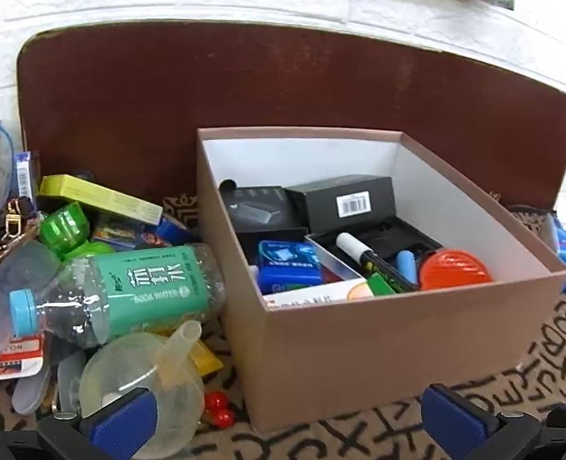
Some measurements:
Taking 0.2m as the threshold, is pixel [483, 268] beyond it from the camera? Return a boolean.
True
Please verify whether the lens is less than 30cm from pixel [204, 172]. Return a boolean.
False
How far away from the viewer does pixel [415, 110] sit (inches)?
~20.9in
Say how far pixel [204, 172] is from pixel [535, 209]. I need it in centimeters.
~60.7cm
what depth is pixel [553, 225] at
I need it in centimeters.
~48.5cm
